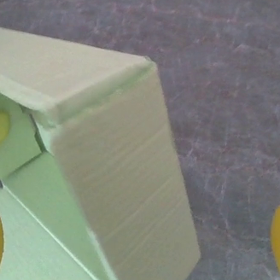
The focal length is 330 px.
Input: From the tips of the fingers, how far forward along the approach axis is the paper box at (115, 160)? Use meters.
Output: 0.017 meters
